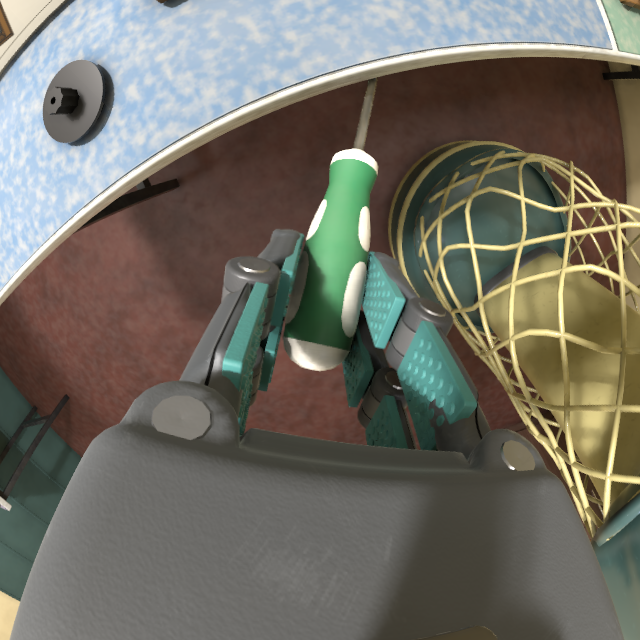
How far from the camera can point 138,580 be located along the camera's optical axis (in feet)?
0.06

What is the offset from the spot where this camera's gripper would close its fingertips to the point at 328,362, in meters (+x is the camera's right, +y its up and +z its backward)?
(0.002, -0.020, 0.011)

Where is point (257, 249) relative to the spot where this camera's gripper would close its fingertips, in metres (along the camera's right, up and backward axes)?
(-0.200, 0.220, -0.833)

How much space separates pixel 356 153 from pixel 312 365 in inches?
3.68

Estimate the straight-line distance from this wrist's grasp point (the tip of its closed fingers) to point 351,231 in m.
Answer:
0.03

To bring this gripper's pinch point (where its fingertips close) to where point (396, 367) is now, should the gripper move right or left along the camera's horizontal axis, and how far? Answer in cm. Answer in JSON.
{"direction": "right", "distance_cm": 2.3}

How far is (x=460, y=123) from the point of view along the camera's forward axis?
74.3 centimetres

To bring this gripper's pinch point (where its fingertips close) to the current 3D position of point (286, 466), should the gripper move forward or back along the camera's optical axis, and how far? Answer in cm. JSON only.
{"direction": "back", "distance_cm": 9.5}

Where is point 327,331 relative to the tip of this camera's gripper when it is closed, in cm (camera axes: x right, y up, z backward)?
(0.1, -0.8, 1.5)

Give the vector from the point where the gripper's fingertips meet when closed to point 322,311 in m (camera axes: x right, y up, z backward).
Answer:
(-0.001, -0.001, 0.015)

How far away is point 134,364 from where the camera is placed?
121.4cm

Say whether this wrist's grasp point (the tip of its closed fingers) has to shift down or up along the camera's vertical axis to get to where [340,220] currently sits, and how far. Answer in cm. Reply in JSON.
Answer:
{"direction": "up", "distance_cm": 3.6}

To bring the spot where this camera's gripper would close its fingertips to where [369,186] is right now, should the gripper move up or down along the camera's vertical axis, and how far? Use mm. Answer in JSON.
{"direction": "up", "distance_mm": 56}

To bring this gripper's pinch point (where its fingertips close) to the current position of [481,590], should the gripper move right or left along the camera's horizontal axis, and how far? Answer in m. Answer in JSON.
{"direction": "right", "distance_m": 0.017}

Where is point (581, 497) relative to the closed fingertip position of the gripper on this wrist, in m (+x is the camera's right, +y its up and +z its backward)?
(0.356, -0.246, -0.141)

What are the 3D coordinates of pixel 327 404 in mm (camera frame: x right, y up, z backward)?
(32, -366, -1319)

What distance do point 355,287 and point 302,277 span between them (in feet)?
0.07

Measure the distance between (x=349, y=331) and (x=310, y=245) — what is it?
0.123 ft

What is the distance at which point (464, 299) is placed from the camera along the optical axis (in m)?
0.81

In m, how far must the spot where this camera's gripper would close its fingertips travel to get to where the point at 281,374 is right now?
1.13
